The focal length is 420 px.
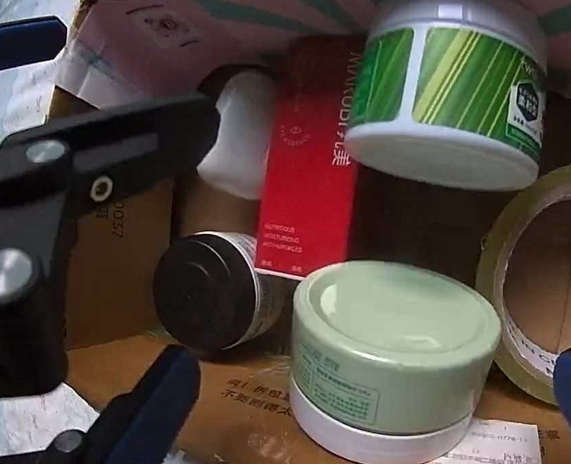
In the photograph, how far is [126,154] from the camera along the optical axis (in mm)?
75

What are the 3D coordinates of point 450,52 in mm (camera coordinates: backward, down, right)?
(-98, -49, 42)

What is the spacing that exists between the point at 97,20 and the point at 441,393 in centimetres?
20.4

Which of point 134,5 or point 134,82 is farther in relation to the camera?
point 134,82

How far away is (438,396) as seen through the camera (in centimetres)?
10.5

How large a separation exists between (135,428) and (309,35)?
0.516ft

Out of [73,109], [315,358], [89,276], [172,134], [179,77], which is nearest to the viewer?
[172,134]

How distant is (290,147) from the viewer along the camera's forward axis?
0.559ft

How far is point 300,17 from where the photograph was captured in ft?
0.50

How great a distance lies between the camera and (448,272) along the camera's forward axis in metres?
0.17

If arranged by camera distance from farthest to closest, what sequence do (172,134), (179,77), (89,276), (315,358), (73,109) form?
(179,77), (89,276), (73,109), (315,358), (172,134)

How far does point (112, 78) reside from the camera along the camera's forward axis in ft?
0.60

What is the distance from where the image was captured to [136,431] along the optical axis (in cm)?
8.4

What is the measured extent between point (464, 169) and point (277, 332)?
0.13 meters

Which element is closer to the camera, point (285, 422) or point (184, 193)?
point (285, 422)

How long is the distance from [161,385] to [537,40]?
0.15m

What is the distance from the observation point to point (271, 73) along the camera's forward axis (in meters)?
0.21

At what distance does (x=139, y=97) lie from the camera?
0.20 m

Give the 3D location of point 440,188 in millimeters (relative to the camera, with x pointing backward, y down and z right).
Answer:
(-176, -20, 68)

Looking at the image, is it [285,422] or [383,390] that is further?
[285,422]

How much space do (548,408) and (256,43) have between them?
204 mm

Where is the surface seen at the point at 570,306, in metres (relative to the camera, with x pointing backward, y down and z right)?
(-0.151, 0.034, 0.124)

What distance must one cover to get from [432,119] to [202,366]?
0.14m
